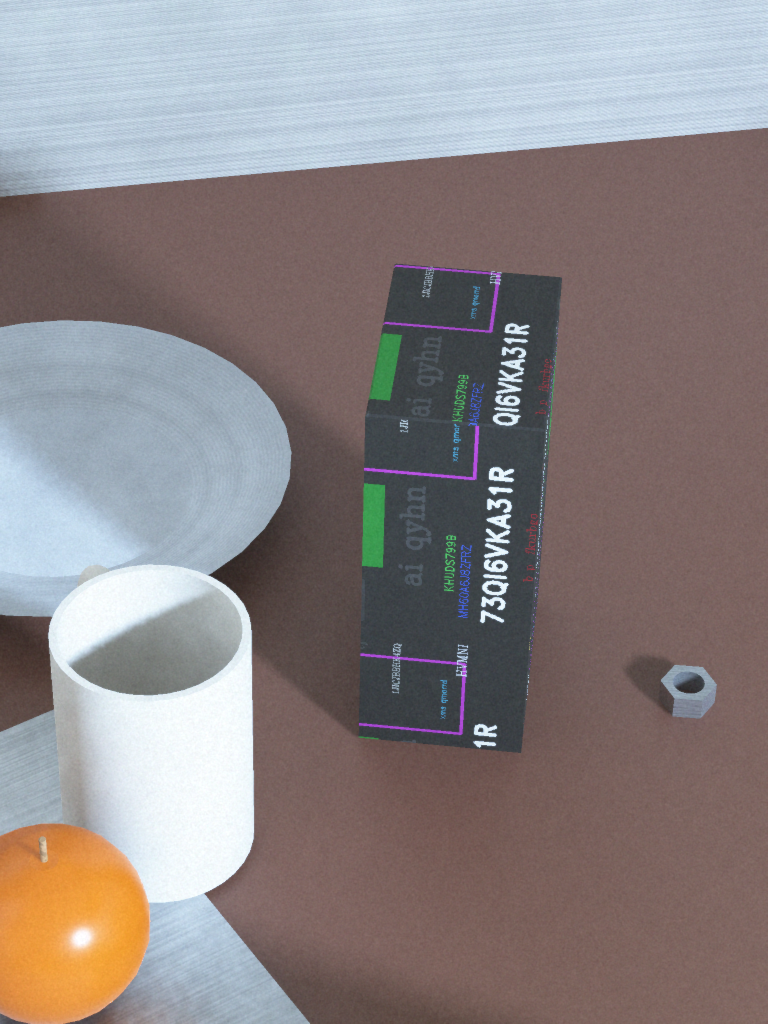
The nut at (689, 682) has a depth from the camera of 1098 millimeters.
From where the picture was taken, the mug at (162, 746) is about 954 millimeters away.
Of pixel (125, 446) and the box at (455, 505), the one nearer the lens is the box at (455, 505).
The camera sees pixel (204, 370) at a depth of 1226 millimeters.
